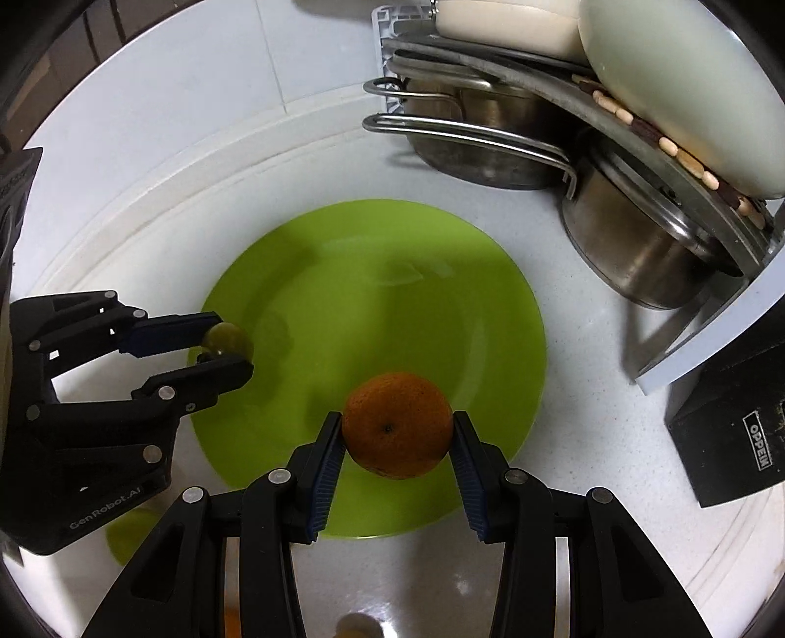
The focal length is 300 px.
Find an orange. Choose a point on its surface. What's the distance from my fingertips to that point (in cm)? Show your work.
Where the fingertips would meet: at (399, 420), depth ≈ 12.9 cm
Orange: at (397, 424), depth ≈ 9.8 cm
Forward = object depth - fingertip depth = 9.8 - 12.9 = -3.1 cm
Right of the fingertips ≈ -0.1 cm
Down from the fingertips ≈ -0.7 cm
Total distance = sqrt(forward^2 + right^2 + down^2) = sqrt((-3.1)^2 + (-0.1)^2 + (-0.7)^2) = 3.2 cm
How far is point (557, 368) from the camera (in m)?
0.167
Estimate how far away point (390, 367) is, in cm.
17.0
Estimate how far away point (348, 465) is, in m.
0.142
